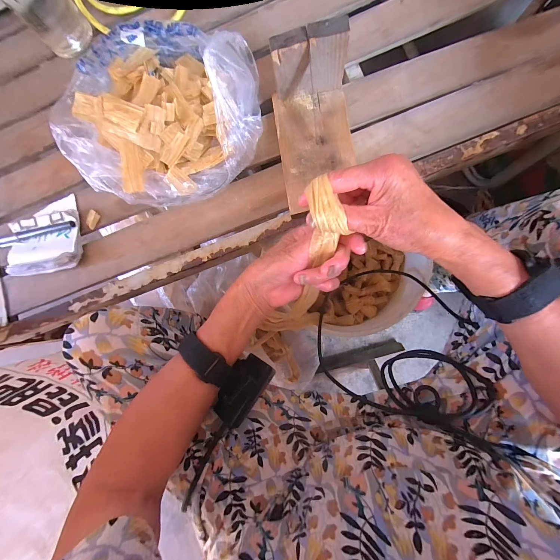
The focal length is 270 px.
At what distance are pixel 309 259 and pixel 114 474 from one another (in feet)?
0.788

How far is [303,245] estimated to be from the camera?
0.836 feet

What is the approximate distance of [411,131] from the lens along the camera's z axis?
1.072ft

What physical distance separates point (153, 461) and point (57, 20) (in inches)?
22.49

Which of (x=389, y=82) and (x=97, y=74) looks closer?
(x=389, y=82)

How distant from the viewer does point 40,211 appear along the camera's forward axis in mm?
379

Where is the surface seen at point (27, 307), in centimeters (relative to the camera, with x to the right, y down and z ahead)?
(-35.9, 3.9, 38.1)

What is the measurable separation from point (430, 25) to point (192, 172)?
35.8cm

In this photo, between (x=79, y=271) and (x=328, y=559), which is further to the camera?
(x=79, y=271)

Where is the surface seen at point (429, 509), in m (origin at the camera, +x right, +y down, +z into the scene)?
(0.110, 0.168, 0.196)

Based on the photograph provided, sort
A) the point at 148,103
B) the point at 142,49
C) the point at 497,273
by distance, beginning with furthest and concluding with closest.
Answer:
1. the point at 142,49
2. the point at 148,103
3. the point at 497,273

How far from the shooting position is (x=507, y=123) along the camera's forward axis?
0.318 m

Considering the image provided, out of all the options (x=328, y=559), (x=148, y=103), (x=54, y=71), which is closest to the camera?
(x=328, y=559)

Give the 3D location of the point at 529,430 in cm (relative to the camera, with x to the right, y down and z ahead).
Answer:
(23.2, 14.0, 24.9)

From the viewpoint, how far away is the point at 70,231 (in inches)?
14.36

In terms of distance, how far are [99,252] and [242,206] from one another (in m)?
0.211

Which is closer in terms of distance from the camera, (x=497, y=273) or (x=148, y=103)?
(x=497, y=273)

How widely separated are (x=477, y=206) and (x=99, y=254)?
0.792 m

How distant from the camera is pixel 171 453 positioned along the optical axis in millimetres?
231

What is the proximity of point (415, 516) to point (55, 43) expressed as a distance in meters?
0.720

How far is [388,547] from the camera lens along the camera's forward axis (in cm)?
18.8

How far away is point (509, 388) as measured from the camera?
0.856 ft

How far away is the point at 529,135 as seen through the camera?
31.2cm
